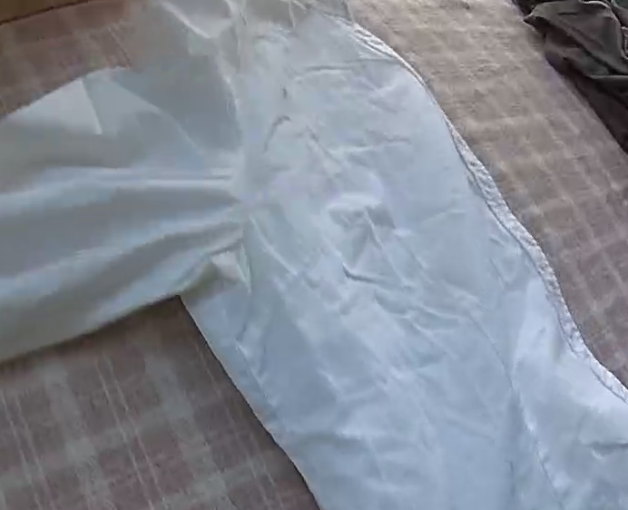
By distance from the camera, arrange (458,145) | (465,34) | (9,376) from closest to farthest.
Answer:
(9,376) → (458,145) → (465,34)

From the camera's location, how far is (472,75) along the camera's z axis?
456 mm

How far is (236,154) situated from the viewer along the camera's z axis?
0.30 meters

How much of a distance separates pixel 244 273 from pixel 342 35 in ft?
0.70

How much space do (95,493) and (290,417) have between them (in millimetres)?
95

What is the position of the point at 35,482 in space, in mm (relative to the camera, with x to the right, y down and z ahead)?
(-121, 98, 209)

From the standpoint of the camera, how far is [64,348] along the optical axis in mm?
242

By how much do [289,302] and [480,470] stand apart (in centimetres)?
12.6

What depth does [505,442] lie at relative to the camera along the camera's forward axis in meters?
0.27

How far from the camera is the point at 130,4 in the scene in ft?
1.28

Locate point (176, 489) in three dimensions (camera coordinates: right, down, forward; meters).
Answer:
(-0.058, 0.101, 0.220)

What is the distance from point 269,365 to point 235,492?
60mm

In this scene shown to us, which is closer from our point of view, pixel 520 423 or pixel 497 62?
pixel 520 423

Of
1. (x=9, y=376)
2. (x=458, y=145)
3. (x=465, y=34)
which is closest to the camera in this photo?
(x=9, y=376)

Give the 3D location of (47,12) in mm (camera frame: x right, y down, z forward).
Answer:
(-186, -198, 368)

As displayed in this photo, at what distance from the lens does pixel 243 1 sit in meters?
0.35

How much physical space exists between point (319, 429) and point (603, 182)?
35.7 centimetres

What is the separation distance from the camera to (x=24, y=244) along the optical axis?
9.30 inches

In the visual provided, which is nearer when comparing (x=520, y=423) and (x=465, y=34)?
(x=520, y=423)

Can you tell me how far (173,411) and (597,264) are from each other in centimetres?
32.6

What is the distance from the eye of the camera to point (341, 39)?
38.3 centimetres

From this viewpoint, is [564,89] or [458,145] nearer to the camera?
[458,145]

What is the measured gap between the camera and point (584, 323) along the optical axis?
355 millimetres
